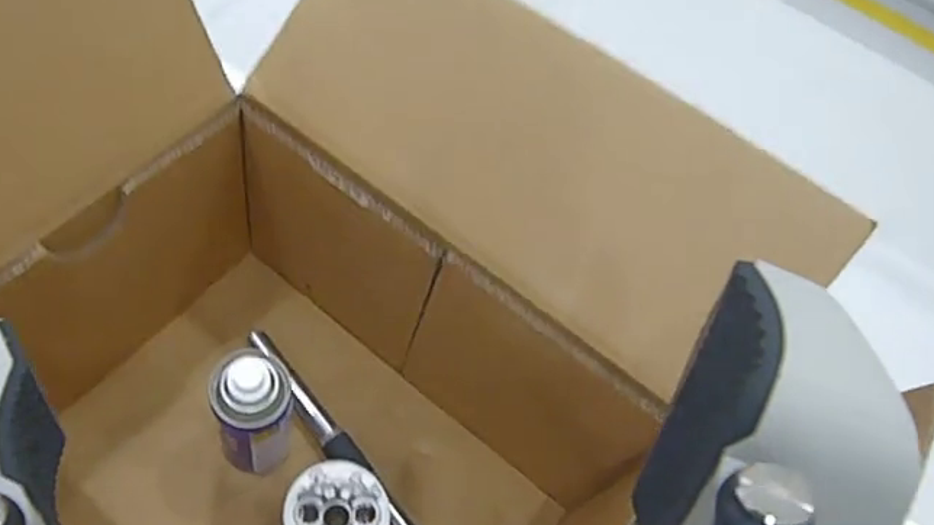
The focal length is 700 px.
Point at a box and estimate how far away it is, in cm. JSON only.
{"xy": [482, 234], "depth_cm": 35.7}
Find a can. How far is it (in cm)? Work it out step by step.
Position in the image: (250, 393)
Opposite edges: (217, 421), (292, 401)
Apparent size = √((292 - 217)² + (421 - 401)²) = 78 px
True size ≈ 3.9 cm
Distance = focal length × true size / apparent size = 700 × 3.9 / 78 = 35.0 cm
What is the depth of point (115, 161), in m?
0.364
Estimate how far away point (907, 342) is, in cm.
129.9
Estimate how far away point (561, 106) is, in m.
0.351
